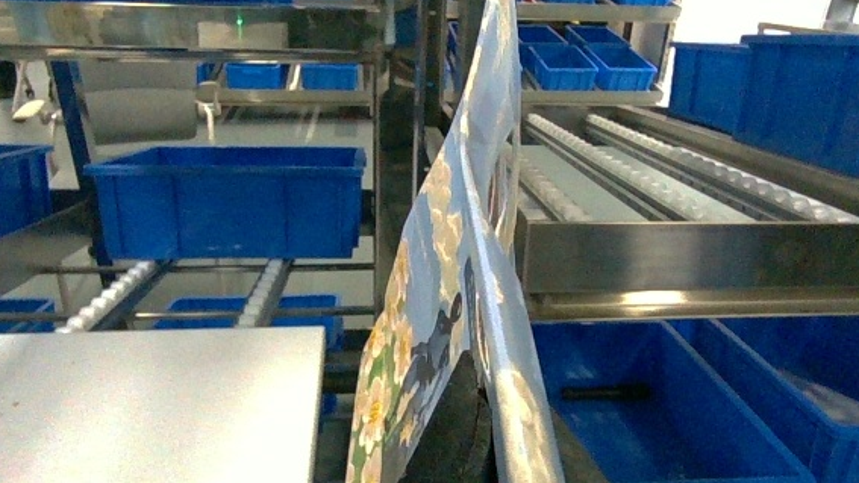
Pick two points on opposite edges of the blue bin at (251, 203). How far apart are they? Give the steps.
Physical span: about 45.0 cm
Opposite edges: (99, 203), (361, 203)
Apparent span = 361 - 99 = 262 px
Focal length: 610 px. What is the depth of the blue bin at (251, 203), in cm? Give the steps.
Distance from the camera = focal length * physical span / apparent span = 610 * 45.0 / 262 = 104.8 cm
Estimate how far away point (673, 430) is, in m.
1.144
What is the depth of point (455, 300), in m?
0.116
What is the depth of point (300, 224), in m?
1.078
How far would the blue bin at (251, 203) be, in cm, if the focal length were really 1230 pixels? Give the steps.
Distance from the camera = focal length * physical span / apparent span = 1230 * 45.0 / 262 = 211.3 cm
